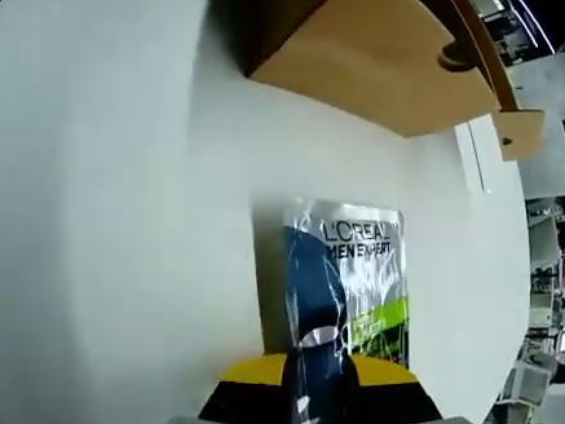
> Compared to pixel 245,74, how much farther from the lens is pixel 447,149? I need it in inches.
5.2 inches.
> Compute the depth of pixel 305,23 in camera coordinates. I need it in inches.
4.0 inches.
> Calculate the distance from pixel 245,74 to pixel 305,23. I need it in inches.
2.2 inches.
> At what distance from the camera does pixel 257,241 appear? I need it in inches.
5.3 inches.
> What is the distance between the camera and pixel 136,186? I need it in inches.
4.3 inches.
